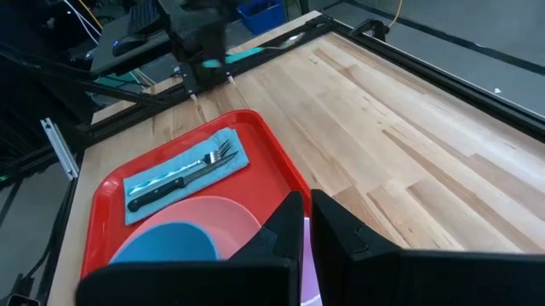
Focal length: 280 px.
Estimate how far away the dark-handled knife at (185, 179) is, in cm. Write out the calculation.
Real size ≈ 20.8 cm
Edges: (128, 208), (234, 155)
Size in pixels = √((234 − 128)² + (208 − 155)²) = 119 px
Depth = focal length × real size / size in pixels = 280 × 20.8 / 119 = 48.9 cm
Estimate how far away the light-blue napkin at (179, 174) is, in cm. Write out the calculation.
Real size ≈ 23.7 cm
Edges: (124, 203), (241, 144)
Size in pixels = √((241 − 124)² + (203 − 144)²) = 131 px
Depth = focal length × real size / size in pixels = 280 × 23.7 / 131 = 50.7 cm
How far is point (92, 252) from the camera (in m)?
0.428
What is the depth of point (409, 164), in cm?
40.0
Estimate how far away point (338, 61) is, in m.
0.643
